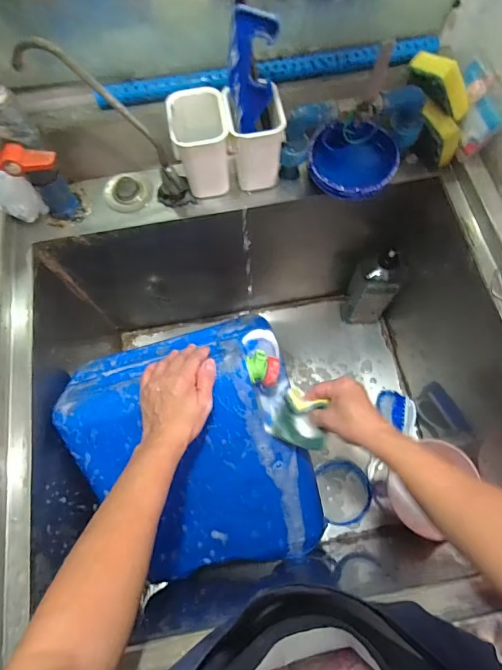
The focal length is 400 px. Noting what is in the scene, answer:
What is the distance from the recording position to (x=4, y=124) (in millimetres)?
465

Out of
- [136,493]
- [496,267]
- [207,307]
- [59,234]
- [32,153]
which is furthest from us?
[207,307]

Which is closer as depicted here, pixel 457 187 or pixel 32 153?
pixel 32 153

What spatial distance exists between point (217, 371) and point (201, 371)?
2.2 cm

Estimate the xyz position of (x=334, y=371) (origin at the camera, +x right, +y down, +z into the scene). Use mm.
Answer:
(186, 82, 897)

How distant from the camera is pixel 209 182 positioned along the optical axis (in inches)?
22.56

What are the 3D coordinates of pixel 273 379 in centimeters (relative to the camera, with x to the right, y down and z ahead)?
(3.1, 5.9, 53.5)

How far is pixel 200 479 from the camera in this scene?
0.566 m

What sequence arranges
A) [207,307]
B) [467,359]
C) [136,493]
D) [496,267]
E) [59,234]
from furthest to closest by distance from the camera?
[207,307]
[467,359]
[59,234]
[496,267]
[136,493]

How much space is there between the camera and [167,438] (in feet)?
1.450

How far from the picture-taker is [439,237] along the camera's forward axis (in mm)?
667

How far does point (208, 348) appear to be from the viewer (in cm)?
55.5

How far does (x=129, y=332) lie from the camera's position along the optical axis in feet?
3.072

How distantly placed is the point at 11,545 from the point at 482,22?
879 mm

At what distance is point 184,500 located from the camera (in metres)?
0.579

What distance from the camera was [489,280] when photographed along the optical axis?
542mm

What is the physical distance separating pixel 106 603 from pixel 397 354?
2.445 ft

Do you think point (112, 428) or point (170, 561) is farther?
point (170, 561)

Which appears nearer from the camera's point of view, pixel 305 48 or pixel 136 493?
pixel 136 493

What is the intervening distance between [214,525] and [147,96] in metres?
0.635

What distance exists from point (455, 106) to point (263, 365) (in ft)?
1.423

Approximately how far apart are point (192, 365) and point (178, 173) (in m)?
0.272

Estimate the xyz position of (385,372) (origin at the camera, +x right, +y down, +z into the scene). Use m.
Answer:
(0.298, 0.084, 0.890)
